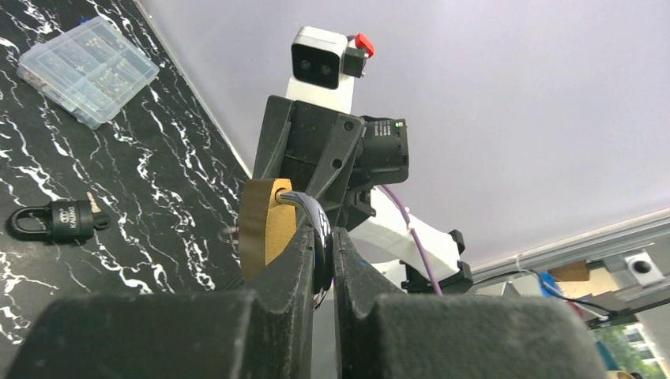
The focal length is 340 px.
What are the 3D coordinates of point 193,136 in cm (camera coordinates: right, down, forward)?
(-30.1, -12.6, 75.5)

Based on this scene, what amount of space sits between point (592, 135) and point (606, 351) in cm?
283.4

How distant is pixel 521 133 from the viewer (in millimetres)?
644

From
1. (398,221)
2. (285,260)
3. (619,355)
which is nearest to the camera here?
(285,260)

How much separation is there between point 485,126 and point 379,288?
668mm

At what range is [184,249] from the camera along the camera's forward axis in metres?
0.623

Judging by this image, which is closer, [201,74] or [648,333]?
[201,74]

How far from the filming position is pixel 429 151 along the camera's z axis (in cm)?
71.8

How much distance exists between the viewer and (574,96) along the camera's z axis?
592mm

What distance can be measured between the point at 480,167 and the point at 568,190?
6.58 inches

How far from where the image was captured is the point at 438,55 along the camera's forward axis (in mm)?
641

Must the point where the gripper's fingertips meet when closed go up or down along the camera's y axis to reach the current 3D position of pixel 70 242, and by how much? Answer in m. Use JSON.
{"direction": "down", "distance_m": 0.053}

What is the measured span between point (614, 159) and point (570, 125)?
0.333ft

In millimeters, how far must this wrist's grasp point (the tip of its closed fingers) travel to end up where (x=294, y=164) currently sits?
153

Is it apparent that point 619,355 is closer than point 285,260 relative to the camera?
No

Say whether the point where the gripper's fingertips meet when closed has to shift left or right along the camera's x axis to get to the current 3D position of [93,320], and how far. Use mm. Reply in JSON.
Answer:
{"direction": "left", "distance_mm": 20}

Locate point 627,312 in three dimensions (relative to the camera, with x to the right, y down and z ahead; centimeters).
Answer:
(45.1, 18.0, 50.9)

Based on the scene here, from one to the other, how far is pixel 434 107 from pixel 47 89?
2.181 feet

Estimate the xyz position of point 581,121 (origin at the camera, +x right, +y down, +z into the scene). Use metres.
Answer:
(0.453, -0.127, 0.603)

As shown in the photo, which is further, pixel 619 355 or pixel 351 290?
pixel 619 355

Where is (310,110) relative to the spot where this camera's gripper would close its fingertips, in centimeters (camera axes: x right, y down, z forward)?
(-1.3, -8.7, 13.7)

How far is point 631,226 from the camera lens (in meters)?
0.627

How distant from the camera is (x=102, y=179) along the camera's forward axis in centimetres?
55.4

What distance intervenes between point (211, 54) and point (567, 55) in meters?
0.737

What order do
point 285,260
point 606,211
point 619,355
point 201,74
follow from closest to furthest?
point 285,260
point 606,211
point 201,74
point 619,355

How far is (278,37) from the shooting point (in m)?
0.741

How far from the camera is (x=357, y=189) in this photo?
14.94 inches
